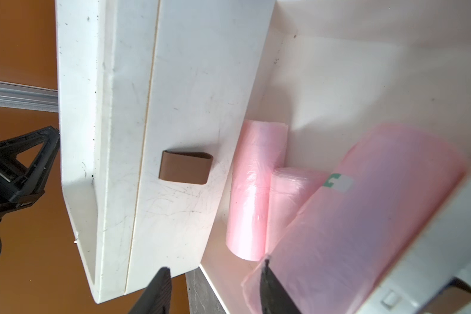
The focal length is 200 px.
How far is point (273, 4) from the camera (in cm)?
13.6
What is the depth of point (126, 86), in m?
0.11
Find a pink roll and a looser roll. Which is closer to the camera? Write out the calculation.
Pink roll: pixel (262, 144), depth ≈ 18.1 cm
Looser roll: pixel (295, 184), depth ≈ 15.2 cm
Depths: 15.2 < 18.1
Closer to the camera: looser roll
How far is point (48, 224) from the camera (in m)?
0.47
